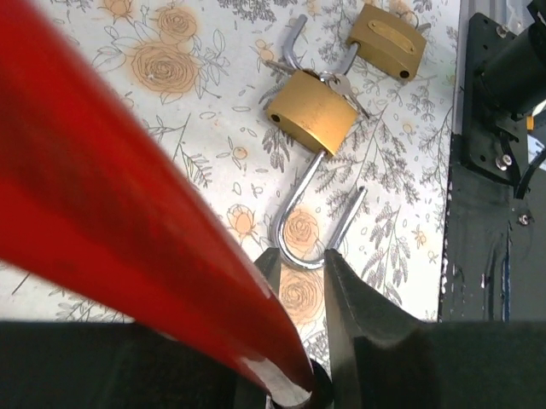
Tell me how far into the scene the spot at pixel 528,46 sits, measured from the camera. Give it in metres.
approx. 0.284 m
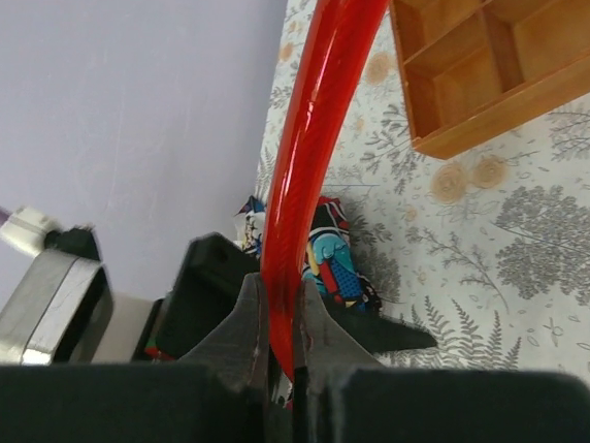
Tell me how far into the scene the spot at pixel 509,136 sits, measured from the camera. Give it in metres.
approx. 0.384 m
